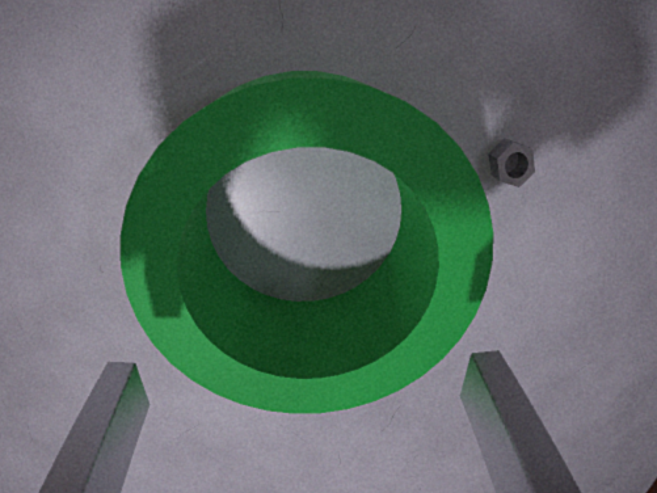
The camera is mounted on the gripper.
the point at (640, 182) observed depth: 0.170m
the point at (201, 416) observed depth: 0.208m
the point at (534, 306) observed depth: 0.194m
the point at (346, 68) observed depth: 0.142m
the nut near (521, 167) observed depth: 0.159m
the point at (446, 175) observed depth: 0.112m
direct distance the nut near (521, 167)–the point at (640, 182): 0.075m
